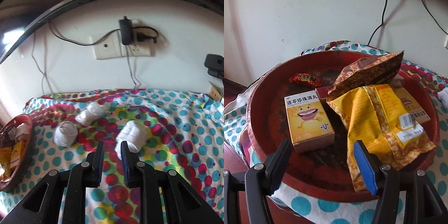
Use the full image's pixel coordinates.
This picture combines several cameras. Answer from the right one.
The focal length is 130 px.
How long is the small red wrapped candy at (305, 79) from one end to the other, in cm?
6.6 centimeters
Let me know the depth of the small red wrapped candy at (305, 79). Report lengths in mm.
247 millimeters
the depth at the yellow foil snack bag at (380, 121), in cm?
13.8 centimeters
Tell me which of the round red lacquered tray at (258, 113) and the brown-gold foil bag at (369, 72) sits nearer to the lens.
the brown-gold foil bag
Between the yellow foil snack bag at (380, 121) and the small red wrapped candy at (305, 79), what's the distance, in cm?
16.5 centimeters
